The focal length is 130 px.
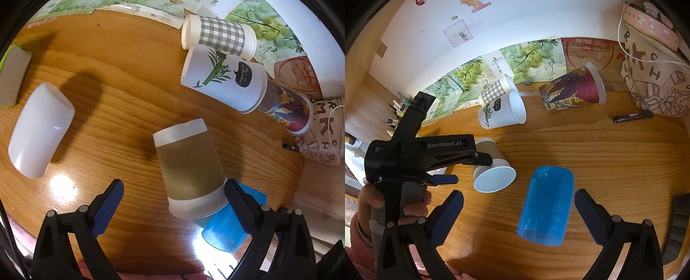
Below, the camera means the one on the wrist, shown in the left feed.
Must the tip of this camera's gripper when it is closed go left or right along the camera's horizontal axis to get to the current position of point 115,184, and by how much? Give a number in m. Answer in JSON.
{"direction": "left", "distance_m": 0.046}

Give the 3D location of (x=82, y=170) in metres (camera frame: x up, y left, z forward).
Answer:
(-0.032, 0.111, 0.132)

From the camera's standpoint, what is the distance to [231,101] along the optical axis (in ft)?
0.438

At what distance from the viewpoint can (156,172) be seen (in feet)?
0.517

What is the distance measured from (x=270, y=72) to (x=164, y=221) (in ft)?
1.155

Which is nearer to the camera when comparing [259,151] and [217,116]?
[217,116]

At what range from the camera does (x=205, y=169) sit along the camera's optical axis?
110 mm

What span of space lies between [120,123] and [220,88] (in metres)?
0.114

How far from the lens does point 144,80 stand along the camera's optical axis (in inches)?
5.59

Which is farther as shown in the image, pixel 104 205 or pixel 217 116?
pixel 217 116

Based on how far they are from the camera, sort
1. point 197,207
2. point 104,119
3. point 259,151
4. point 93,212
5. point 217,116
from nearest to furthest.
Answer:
point 93,212 < point 197,207 < point 104,119 < point 217,116 < point 259,151

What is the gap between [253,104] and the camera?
12.3 cm

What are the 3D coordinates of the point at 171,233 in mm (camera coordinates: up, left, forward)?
(-142, 3, 174)

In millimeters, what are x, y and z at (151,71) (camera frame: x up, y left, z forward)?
(88, 26, 143)

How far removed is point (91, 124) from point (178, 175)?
11.2 cm

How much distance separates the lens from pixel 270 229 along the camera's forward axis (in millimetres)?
45

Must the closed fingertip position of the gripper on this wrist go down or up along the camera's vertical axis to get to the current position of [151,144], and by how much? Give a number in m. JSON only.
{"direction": "up", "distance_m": 0.034}

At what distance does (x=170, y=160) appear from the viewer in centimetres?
11.5

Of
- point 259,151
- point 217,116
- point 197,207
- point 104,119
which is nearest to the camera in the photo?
point 197,207

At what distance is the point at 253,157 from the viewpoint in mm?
202

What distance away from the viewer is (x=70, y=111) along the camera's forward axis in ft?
0.317

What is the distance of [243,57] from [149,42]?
0.123 m

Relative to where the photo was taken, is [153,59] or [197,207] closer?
[197,207]

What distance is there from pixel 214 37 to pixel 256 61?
0.154m

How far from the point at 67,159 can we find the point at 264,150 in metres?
0.316

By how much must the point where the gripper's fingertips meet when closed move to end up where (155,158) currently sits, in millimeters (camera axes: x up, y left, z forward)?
(18, 21, 25)

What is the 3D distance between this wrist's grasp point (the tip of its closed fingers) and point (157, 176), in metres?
0.034
